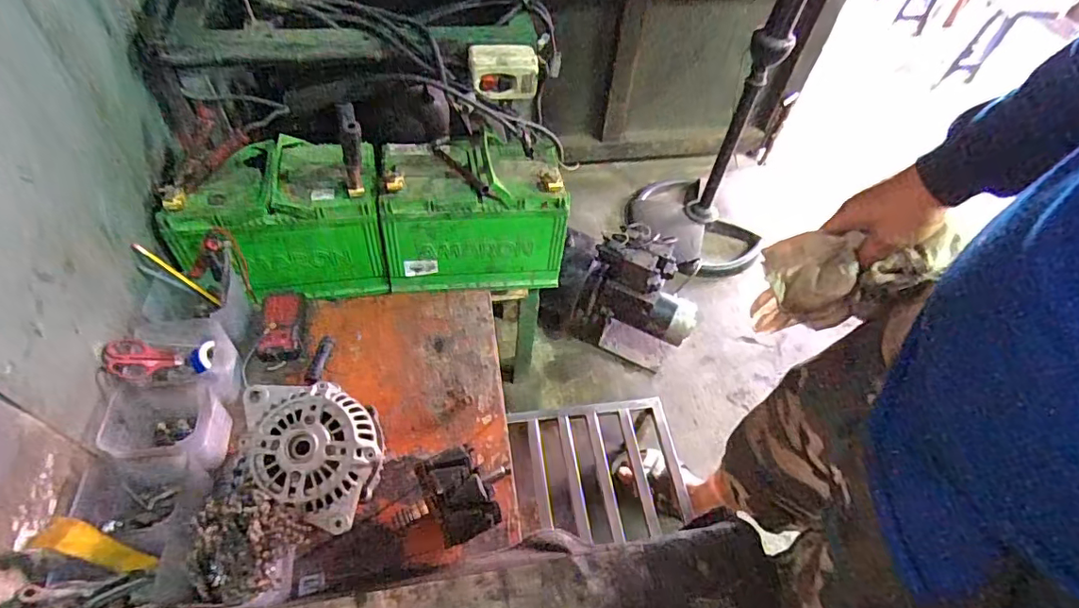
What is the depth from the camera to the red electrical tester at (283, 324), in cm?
78.7
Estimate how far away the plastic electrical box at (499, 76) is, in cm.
81.3
